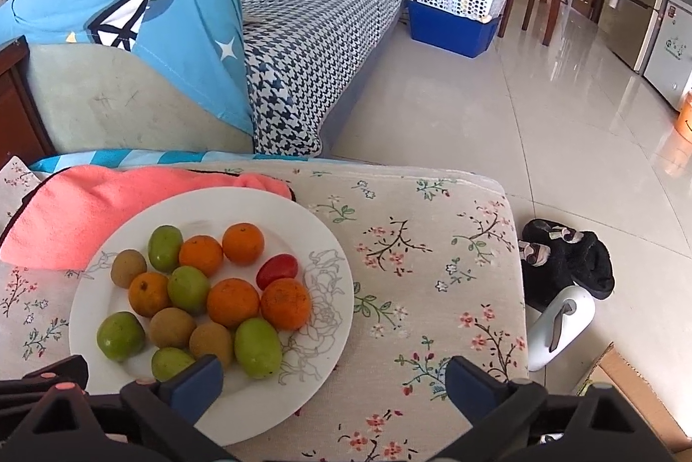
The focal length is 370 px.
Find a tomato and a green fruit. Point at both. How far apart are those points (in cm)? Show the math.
Tomato: pixel (281, 266), depth ≈ 24.5 cm
Green fruit: pixel (259, 352), depth ≈ 20.4 cm
Difference in the image plane ≈ 4.9 cm
Depth difference = 24.5 - 20.4 = 4.1 cm
Total distance = √(difference in the image plane² + depth difference²) = √(4.9² + 4.1²) = 6.4 cm
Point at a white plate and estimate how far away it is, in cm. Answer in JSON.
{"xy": [248, 409], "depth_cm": 19.9}
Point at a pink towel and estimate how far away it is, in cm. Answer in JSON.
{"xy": [81, 205], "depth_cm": 28.0}
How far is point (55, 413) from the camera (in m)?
0.064
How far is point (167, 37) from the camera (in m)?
0.274
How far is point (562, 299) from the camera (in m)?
0.446
